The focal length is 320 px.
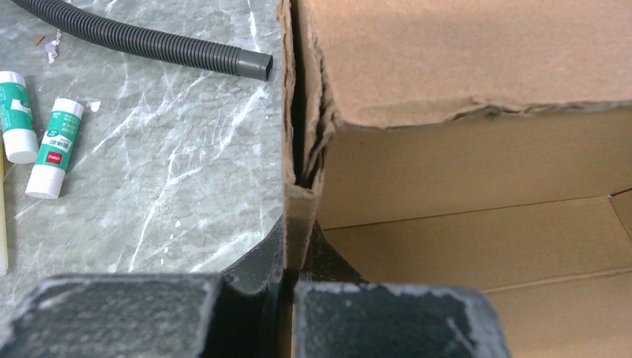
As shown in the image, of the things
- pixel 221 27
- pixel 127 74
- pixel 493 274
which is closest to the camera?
pixel 493 274

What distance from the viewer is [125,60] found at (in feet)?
0.98

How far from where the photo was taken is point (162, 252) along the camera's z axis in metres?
0.24

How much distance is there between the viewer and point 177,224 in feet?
0.82

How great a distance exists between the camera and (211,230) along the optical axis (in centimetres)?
25.0

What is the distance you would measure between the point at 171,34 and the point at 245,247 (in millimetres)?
202

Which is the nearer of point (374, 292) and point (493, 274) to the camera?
point (374, 292)

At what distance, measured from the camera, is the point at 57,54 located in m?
0.30

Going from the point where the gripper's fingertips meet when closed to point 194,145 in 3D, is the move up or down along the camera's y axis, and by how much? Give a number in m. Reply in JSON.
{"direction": "up", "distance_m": 0.048}

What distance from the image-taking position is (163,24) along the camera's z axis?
314 mm

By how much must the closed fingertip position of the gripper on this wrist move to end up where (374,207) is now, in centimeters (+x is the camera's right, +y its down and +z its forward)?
(4.5, 0.0, 6.3)

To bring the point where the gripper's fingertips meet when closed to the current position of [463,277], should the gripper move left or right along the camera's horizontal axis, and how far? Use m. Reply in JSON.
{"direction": "right", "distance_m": 0.113}

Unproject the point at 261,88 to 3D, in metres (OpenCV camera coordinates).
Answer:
(-0.049, -0.085, 0.294)

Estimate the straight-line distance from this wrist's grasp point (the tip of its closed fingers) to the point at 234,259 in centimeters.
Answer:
11.7

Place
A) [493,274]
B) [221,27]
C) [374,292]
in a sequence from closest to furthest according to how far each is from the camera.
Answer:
1. [374,292]
2. [493,274]
3. [221,27]

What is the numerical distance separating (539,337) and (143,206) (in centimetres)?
30.8

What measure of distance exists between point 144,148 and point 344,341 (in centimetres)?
28.4

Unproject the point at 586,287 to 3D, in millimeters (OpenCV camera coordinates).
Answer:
(199, 78, 234)

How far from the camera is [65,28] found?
29.6cm

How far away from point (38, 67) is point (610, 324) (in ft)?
1.68

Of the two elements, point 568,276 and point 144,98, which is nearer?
point 568,276

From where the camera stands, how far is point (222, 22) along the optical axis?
318 millimetres

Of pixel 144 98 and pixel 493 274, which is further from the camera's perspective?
pixel 144 98

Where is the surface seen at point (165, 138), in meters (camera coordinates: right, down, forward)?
(-0.128, -0.036, 0.274)

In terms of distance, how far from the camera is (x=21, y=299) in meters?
0.23

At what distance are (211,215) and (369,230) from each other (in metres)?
0.12

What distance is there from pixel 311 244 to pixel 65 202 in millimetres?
248
